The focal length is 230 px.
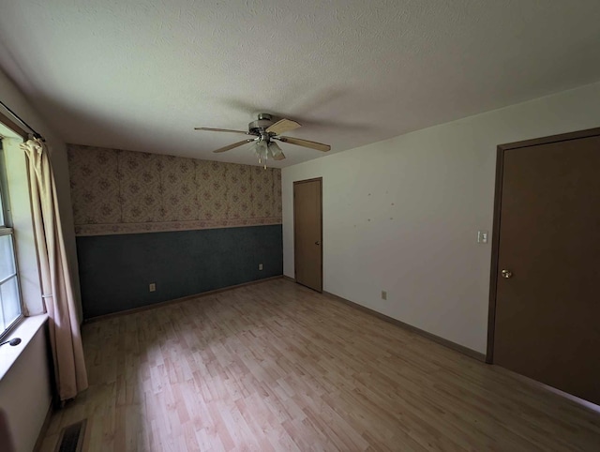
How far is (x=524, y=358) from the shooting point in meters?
2.03

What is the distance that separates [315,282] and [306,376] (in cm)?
219

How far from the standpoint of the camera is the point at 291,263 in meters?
4.88

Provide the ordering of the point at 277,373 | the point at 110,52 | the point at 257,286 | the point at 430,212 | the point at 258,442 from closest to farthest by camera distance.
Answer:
the point at 110,52 → the point at 258,442 → the point at 277,373 → the point at 430,212 → the point at 257,286

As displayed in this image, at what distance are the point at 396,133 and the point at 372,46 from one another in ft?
5.59

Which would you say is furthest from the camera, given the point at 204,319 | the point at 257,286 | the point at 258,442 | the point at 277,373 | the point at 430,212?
the point at 257,286

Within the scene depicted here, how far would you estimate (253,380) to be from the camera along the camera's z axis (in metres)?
2.07

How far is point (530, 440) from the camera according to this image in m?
1.51

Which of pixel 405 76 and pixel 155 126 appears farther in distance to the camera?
pixel 155 126

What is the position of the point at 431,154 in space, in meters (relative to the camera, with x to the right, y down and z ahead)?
(1.47, -0.80, 2.55)

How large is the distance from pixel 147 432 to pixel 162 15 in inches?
97.1

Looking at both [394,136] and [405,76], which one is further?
[394,136]

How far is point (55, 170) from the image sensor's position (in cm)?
242

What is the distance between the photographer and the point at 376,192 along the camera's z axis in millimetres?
3143

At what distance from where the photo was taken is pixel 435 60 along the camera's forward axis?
1355mm

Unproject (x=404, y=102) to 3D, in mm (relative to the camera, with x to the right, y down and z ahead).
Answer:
(874, -1030, 1914)

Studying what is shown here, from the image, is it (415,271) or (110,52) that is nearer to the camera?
(110,52)

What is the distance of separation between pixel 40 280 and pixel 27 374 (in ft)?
2.17

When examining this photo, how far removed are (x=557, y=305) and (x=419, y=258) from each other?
1.12 meters

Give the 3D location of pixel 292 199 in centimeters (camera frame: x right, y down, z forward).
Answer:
(-16, -55, 471)

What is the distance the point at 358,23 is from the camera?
1.09 metres

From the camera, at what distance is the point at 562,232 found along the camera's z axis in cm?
182

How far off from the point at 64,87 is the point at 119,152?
190cm
